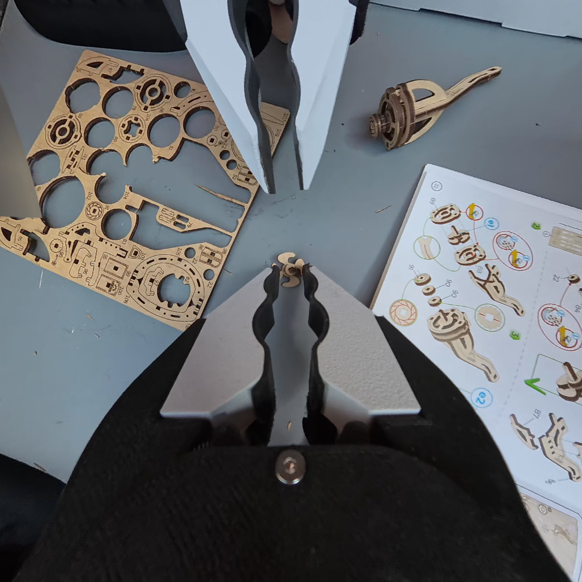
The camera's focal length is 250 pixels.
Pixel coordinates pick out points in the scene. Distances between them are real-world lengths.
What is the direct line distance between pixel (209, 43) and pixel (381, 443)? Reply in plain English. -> The 3D distance between pixel (209, 43) and pixel (381, 443) comes to 14.9 cm.
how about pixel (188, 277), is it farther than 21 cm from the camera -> No.
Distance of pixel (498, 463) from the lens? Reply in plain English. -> The distance from the camera to pixel (498, 463) is 5.3 cm.
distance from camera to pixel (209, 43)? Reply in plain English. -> Pixel (209, 43) lies at roughly 9.9 cm from the camera.
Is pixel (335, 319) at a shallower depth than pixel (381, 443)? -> No.
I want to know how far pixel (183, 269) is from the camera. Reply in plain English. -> Relative to the camera, pixel (183, 269) sits at a depth of 17.1 cm.
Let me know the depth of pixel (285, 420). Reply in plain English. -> The picture puts pixel (285, 420) at a depth of 15.6 cm.
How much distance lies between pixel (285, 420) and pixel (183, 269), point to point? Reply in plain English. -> Measured in 3D, the distance from pixel (285, 420) to pixel (183, 269) is 11.8 cm.
